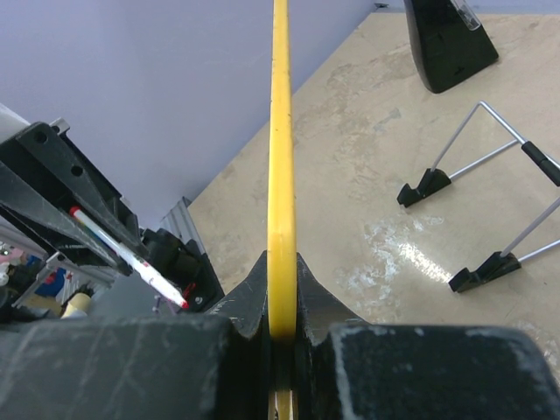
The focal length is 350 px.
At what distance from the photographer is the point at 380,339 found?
0.03 meters

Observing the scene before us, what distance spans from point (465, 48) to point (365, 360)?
2.053 ft

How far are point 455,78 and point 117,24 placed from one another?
2.173 feet

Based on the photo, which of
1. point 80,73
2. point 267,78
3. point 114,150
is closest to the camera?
point 80,73

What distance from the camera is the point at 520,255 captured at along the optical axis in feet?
1.23

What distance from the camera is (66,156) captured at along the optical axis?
0.799 ft

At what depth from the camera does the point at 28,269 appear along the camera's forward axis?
1.48 m

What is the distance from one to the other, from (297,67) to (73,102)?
53.0 cm

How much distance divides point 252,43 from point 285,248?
86.6cm

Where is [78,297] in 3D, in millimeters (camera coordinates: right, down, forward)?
(-569, 225, 930)

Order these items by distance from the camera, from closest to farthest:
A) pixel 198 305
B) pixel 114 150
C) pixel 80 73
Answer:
1. pixel 198 305
2. pixel 80 73
3. pixel 114 150

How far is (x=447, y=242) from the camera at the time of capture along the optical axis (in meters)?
0.43

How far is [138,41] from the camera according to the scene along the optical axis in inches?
28.70

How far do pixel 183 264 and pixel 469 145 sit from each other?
0.54 m

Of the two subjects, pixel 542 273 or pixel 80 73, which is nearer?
pixel 542 273

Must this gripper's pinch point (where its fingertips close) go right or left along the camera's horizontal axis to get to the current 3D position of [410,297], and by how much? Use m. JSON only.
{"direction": "right", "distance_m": 0.155}

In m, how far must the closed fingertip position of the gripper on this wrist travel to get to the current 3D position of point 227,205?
0.67

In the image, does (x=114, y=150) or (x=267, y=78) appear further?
(x=267, y=78)

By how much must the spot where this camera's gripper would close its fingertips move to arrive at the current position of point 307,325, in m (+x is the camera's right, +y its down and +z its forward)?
(0.006, 0.006, -0.074)

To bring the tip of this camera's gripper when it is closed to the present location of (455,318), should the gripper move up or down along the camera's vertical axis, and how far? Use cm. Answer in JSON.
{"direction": "down", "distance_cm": 9.7}

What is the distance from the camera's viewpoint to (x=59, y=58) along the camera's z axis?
68.6 centimetres

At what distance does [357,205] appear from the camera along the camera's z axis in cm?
55.9

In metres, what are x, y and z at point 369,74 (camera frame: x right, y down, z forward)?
(0.177, -0.301, 0.734)

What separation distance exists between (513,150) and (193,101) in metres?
0.68

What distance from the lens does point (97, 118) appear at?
76.4 centimetres

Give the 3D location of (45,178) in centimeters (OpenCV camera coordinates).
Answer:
(-17.5, -2.7, 24.6)
